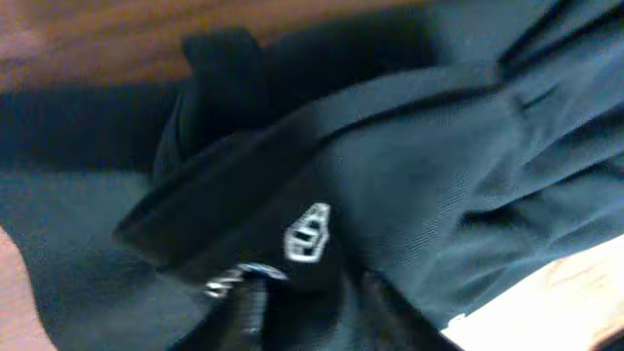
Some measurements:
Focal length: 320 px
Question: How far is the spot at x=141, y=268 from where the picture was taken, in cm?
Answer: 14.0 centimeters from the camera.

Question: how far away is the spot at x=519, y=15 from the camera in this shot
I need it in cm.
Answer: Around 14.2 centimeters.

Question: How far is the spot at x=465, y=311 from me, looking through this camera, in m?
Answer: Approximately 0.203 meters.

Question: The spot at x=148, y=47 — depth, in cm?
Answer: About 11.2 centimeters from the camera.

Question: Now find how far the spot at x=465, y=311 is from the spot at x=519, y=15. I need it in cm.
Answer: About 17.2 centimeters apart.

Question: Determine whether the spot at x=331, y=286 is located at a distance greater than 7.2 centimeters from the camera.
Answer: yes

